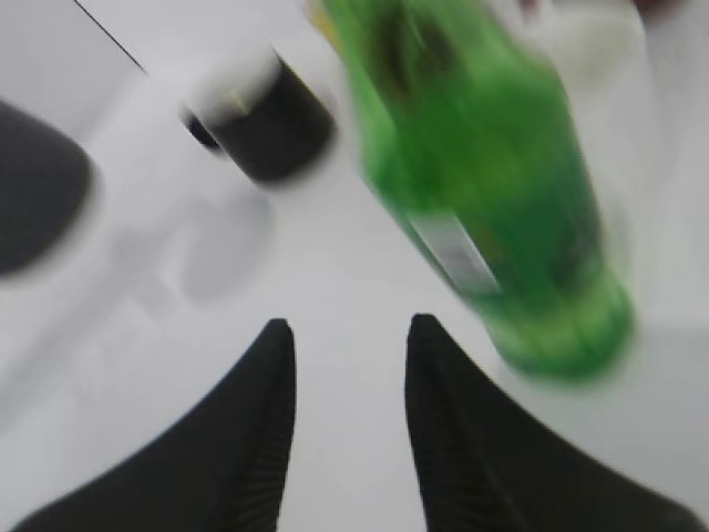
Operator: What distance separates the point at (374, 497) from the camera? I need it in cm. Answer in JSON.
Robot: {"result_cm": 20.9}
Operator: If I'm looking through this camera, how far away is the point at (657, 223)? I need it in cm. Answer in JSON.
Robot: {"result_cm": 21.0}
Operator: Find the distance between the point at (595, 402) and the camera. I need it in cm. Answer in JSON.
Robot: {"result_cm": 18.9}
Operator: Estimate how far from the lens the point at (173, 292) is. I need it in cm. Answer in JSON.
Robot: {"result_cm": 32.7}
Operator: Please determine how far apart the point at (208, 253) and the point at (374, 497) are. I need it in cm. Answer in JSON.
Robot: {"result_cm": 17.6}
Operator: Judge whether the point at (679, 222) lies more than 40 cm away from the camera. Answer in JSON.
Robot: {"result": false}
